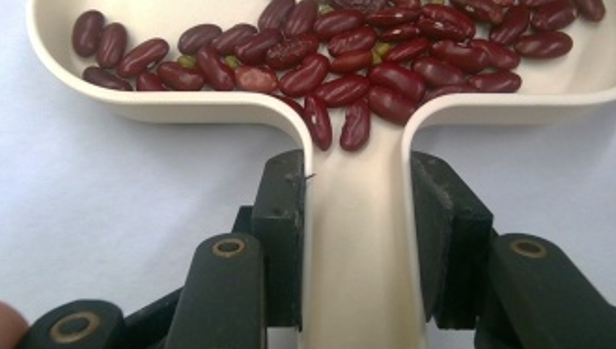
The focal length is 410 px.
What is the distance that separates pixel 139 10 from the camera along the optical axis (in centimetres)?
12.5

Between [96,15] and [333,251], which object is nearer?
[333,251]

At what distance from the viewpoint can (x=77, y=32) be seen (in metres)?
0.11

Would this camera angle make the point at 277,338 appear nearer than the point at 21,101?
Yes

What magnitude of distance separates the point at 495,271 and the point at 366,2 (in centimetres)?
8.4

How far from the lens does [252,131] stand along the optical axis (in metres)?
0.12

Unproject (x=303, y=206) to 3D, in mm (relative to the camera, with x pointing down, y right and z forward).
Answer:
(6, -1, 82)

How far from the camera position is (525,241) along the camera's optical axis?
0.07 metres

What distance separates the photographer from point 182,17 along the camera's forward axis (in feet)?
0.41

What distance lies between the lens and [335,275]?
0.09 meters

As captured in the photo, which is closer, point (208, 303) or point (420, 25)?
point (208, 303)

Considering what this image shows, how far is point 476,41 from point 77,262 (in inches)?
5.13

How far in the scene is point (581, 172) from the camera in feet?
0.40

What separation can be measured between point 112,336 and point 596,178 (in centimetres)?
13.3

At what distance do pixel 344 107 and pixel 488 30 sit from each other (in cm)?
5.2

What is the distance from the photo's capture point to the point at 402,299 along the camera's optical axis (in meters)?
0.09

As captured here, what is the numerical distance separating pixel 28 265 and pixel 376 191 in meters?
0.10

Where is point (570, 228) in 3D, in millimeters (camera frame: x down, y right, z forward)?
(16, 77, 117)

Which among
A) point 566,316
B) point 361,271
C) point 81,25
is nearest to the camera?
point 566,316

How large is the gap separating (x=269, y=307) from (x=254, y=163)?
0.06m

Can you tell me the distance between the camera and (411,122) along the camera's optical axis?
0.09 metres

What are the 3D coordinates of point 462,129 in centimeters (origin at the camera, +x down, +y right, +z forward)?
(-1.3, 4.4, 11.6)

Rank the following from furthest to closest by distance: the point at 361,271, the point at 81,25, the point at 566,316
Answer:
1. the point at 81,25
2. the point at 361,271
3. the point at 566,316
